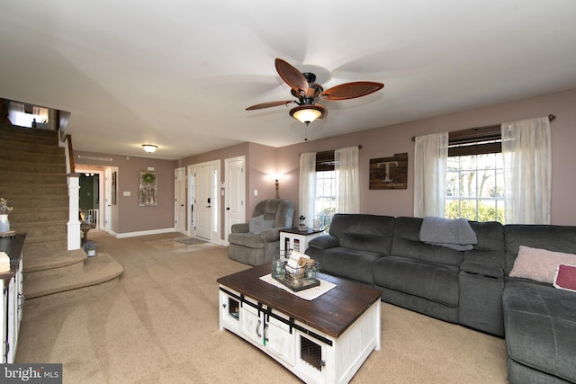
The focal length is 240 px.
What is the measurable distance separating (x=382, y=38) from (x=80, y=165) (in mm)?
8104

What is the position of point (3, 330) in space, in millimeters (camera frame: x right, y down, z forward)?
(-1581, 769, 1333)

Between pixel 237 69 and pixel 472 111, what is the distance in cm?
301

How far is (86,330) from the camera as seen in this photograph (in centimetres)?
222

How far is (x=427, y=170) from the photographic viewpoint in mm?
3387

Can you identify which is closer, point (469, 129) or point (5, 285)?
point (5, 285)

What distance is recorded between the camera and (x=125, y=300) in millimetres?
2803

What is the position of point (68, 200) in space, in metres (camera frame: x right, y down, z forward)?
(-3.47, 0.13, 3.80)

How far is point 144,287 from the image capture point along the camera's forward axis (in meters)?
3.19

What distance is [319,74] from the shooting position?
2.22 metres

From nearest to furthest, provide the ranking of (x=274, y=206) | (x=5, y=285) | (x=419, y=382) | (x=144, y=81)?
(x=5, y=285), (x=419, y=382), (x=144, y=81), (x=274, y=206)

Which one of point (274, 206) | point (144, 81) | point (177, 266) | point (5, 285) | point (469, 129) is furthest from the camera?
point (274, 206)

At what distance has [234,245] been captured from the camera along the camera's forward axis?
14.9 ft

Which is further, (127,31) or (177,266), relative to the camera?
(177,266)

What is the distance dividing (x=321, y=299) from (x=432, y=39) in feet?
6.86

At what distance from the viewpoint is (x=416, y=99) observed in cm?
281

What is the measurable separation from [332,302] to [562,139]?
10.1 feet

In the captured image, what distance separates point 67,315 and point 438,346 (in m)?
3.57

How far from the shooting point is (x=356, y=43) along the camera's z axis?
1.78 m

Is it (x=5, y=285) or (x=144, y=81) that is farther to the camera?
(x=144, y=81)

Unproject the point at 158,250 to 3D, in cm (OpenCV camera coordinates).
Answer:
(-277, 126, 515)

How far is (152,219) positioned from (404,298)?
7.02 m

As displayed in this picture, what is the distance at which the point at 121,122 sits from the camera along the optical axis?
3736 millimetres
